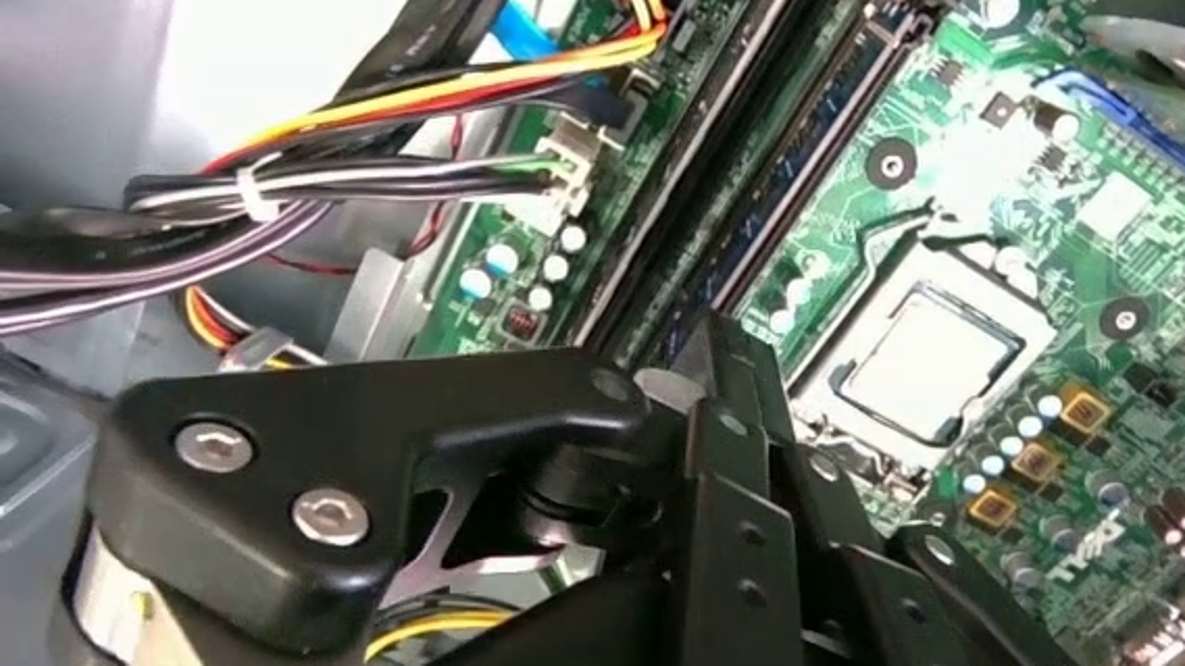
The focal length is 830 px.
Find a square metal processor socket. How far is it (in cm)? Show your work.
Pixel: (931, 348)
Edges: (852, 440), (995, 277)
Apparent span = sqrt((995 - 852)^2 + (440 - 277)^2) = 217 px
Real span ≈ 5.5 cm
Distance from the camera = focal length * real span / apparent span = 830 * 5.5 / 217 = 21.0 cm
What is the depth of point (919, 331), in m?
0.210
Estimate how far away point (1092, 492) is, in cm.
23.7
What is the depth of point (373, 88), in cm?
14.2
